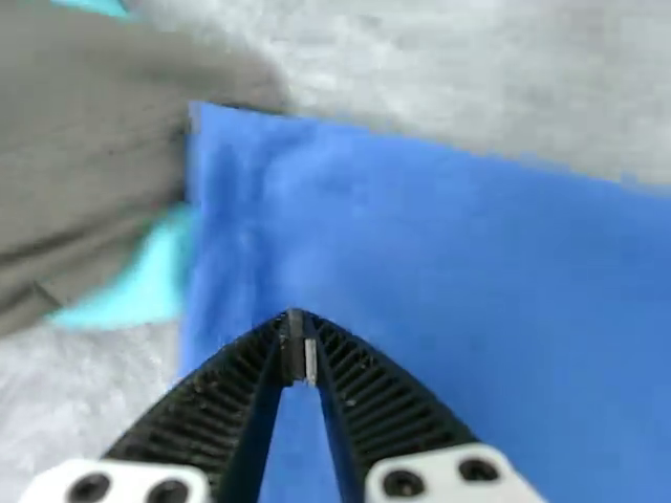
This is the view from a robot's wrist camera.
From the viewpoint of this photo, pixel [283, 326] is 11.7 centimetres away.
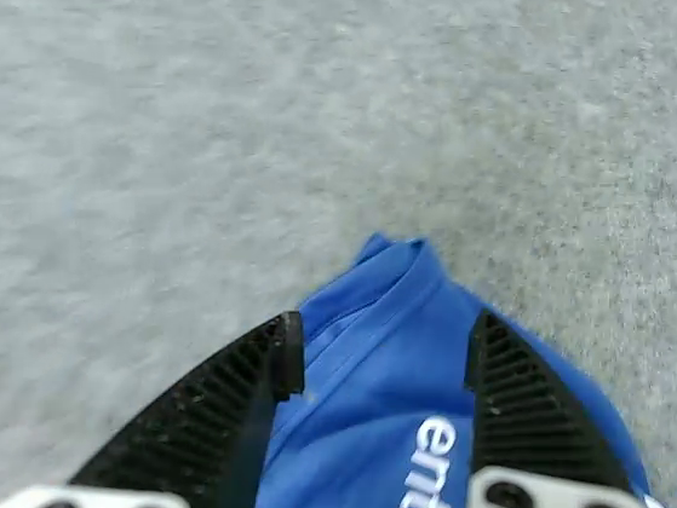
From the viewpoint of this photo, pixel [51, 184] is 23.0 centimetres away.
